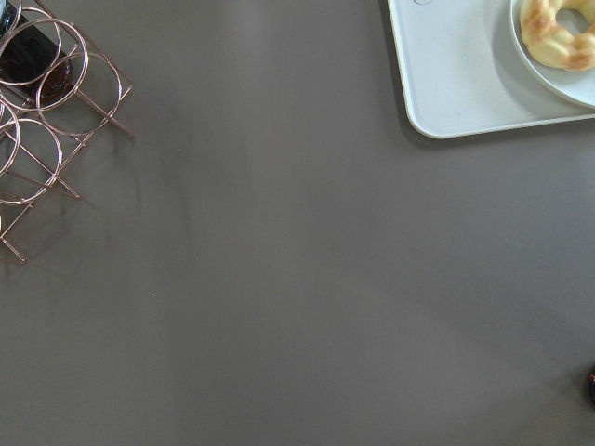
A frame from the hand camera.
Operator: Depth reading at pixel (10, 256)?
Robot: around 18.1 in
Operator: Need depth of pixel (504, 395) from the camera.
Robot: around 15.9 in
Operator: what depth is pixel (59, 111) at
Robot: around 19.0 in
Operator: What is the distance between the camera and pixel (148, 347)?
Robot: around 17.1 in
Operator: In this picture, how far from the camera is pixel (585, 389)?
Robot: around 15.7 in
